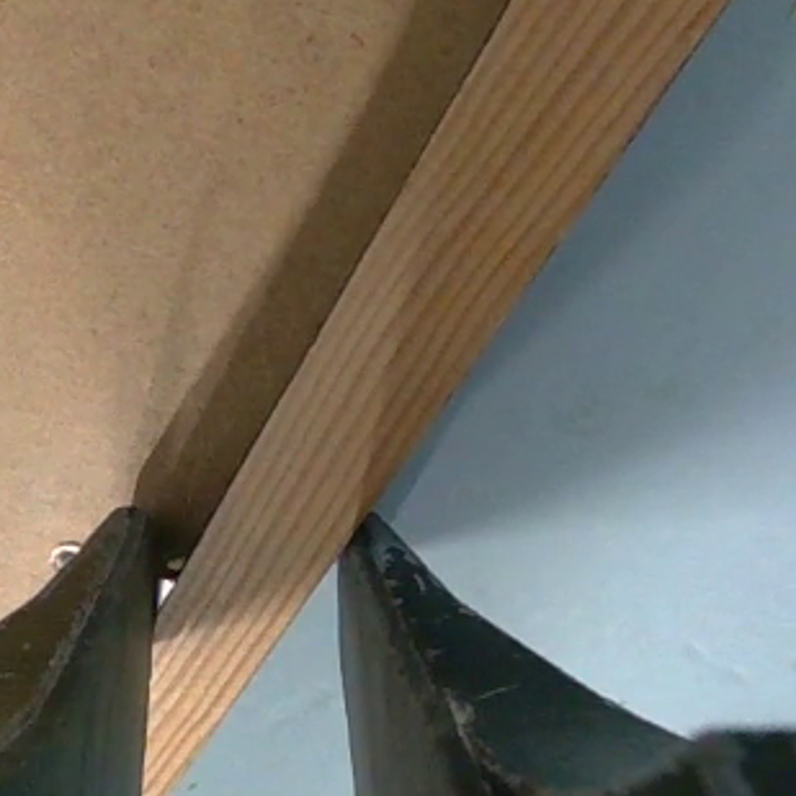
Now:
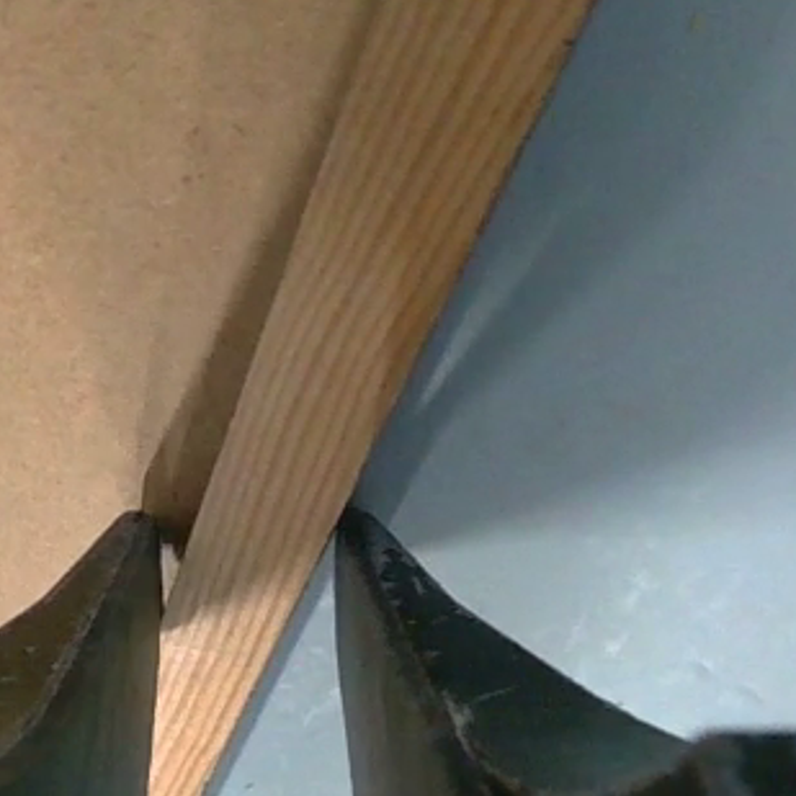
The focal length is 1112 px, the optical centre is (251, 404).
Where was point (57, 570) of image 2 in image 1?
[18, 553]
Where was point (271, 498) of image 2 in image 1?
[285, 470]
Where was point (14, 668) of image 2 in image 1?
on the gripper
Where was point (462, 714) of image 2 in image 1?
on the gripper
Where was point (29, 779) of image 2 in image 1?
on the gripper
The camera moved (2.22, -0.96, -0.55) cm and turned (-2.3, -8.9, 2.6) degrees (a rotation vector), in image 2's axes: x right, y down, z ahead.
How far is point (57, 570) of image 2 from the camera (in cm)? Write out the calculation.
In image 1: (18, 553)
Lens distortion: small
Corrected for the turn = (18, 553) rotated by (2.3, 8.9, -2.6) degrees = (200, 512)
Parallax in x = 200 - 57 = 143 px
Pixels from centre = 200 - 251 = -51 px
Depth = (focal length * move right - pixels from centre * move ahead) / parallax = (1112 * 2.22 - (-51) * (-0.55)) / 143 = (2468.64 - 28.05) / 143 = 2440.59 / 143 = 17.1 cm
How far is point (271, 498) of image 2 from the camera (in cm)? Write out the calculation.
In image 1: (285, 470)
Lens distortion: small
Corrected for the turn = (285, 470) rotated by (2.3, 8.9, -2.6) degrees = (462, 420)
Parallax in x = 462 - 271 = 191 px
Pixels from centre = 462 - 251 = 211 px
Depth = (focal length * move right - pixels from centre * move ahead) / parallax = (1112 * 2.22 - 211 * (-0.55)) / 191 = (2468.64 - (-116.05)) / 191 = 2584.69 / 191 = 13.5 cm
